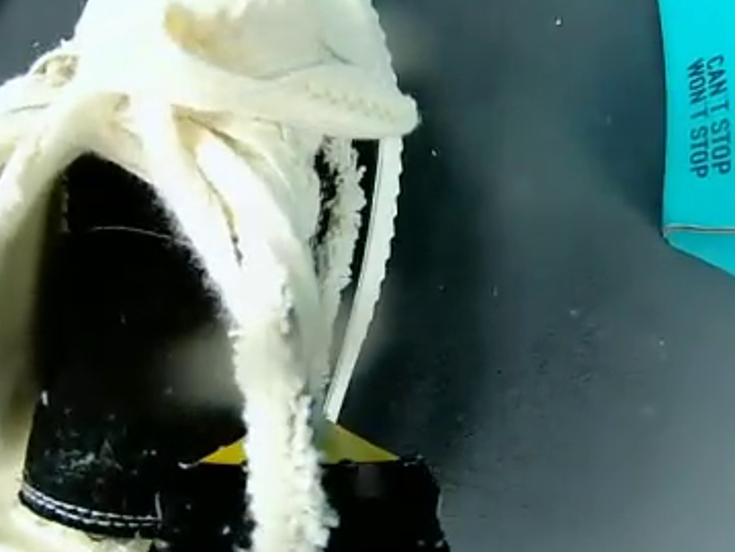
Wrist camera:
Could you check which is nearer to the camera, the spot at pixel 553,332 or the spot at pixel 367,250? The spot at pixel 367,250
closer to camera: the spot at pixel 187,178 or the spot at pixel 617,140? The spot at pixel 187,178
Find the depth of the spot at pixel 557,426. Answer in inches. 5.8 inches
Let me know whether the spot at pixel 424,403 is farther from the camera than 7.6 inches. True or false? False
